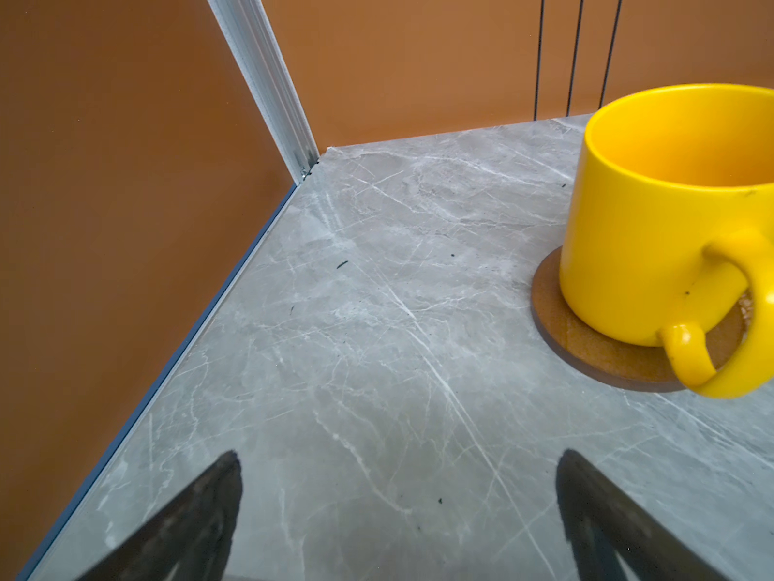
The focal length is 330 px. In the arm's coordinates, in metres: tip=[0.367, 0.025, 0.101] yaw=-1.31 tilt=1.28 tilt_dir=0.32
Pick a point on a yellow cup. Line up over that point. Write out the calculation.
Yellow cup: pixel (675, 216)
Going straight down, the gripper lands at: (433, 541)
Error right in the picture ≈ 0.107 m
Error up in the picture ≈ 0.068 m
Picture right, in the arm's axes = (cos(yaw), sin(yaw)) = (cos(-1.31), sin(-1.31)) = (0.258, -0.966)
Picture up, in the arm's axes = (-sin(yaw), cos(yaw)) = (0.966, 0.258)
Move = error right × picture right + error up × picture up = 0.107 × (0.258, -0.966) + 0.068 × (0.966, 0.258) = (0.093, -0.086) m
New position = tip + move = (0.367, 0.025) + (0.093, -0.086) = (0.460, -0.061) m
Distance to move = √(0.093² + (-0.086)²) = 0.127 m
Lined up before moving (within 0.02 m)? 0.127 ≥ 0.02, so no
